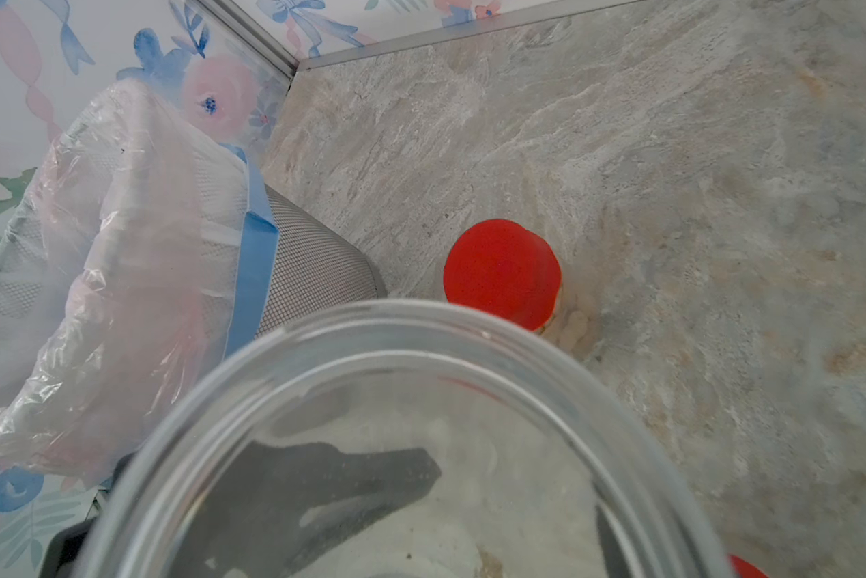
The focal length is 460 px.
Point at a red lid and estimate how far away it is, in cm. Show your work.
Pixel: (503, 269)
Edge pixels: (450, 251), (559, 288)
Apparent size = sqrt((559 - 450)**2 + (288 - 251)**2) = 115 px
Physical size ~ 7.2 cm
Distance = focal length * physical size / apparent size = 460 * 7.2 / 115 = 28.8 cm
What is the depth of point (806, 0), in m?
0.353
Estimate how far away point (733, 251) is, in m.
0.323
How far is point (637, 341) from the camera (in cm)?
33.9
